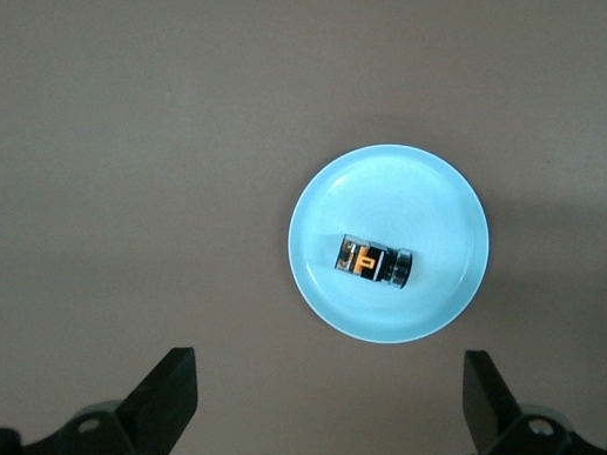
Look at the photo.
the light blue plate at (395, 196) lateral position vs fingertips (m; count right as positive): 0.045
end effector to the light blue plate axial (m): 0.274
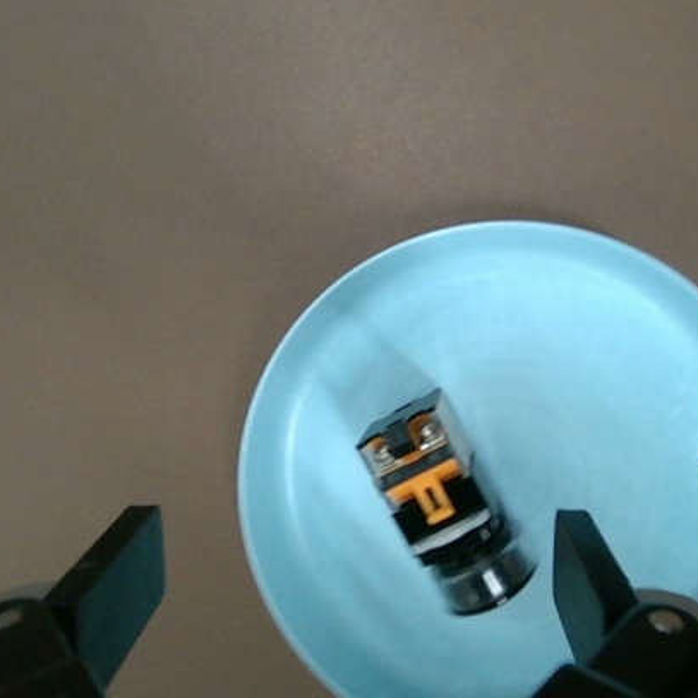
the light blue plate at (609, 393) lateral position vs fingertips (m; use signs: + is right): 0.083
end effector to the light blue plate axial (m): 0.069
